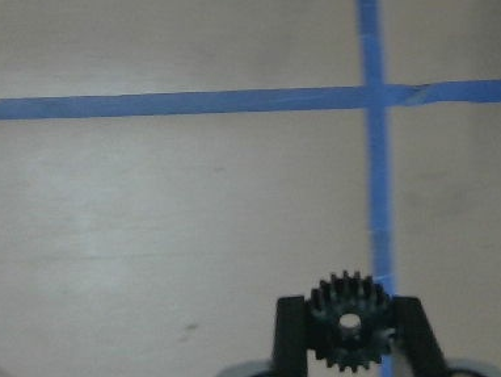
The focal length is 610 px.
The small black gear at pixel x=348, y=309 has a width of two centimetres.
